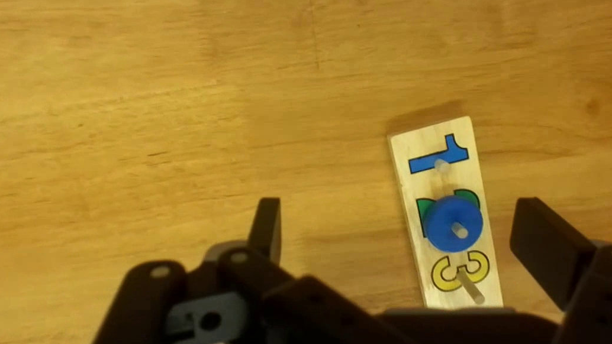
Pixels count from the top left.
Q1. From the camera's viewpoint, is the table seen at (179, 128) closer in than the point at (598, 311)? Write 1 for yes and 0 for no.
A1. 0

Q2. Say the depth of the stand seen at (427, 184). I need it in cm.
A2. 28.2

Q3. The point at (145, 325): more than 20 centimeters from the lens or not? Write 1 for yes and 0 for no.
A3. 0

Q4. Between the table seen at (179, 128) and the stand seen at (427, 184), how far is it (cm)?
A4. 16.3

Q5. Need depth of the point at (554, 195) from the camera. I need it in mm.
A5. 293

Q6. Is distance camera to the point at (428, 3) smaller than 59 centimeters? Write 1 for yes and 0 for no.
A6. 1

